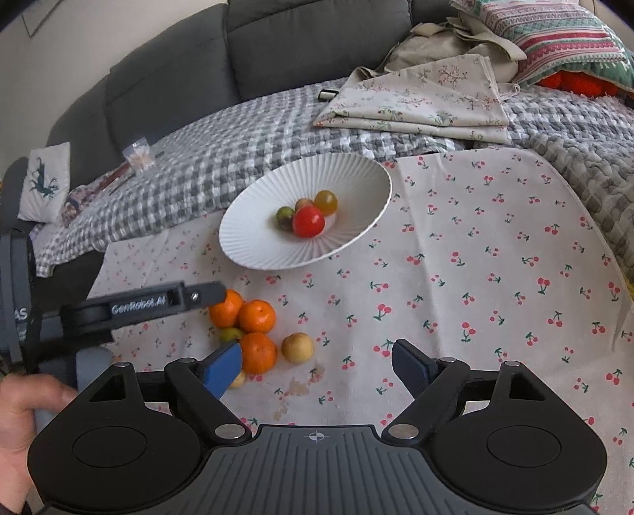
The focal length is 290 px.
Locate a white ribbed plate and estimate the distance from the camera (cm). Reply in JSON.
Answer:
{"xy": [253, 241], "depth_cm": 34.8}

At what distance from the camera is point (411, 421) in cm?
6.0

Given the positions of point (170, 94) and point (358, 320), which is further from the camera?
point (170, 94)

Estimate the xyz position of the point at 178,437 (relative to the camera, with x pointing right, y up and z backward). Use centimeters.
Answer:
(-3.0, -3.5, -5.1)

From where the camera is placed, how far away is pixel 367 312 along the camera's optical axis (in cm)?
26.3

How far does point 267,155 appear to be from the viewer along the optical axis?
441mm

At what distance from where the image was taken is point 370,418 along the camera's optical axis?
0.199 meters

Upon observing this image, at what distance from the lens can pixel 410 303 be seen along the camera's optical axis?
25.5 centimetres

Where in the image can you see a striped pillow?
(562,35)

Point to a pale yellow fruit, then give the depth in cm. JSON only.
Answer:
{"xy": [297, 348], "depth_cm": 24.2}

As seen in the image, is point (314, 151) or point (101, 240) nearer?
point (314, 151)

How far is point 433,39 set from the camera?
0.486 meters

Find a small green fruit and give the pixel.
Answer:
(231,335)

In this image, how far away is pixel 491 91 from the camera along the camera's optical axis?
0.355m

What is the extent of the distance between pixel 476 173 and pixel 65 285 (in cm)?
89.6

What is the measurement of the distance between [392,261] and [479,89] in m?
0.365

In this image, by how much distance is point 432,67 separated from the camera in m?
0.423

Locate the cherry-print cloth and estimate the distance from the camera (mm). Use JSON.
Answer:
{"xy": [495, 277], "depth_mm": 238}

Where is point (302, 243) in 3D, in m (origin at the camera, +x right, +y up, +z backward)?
(-0.018, 0.036, -0.342)

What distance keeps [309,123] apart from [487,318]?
419 millimetres

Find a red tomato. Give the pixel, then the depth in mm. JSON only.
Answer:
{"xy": [308, 221], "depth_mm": 331}

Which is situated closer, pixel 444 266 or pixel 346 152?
pixel 444 266

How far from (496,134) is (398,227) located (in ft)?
0.716
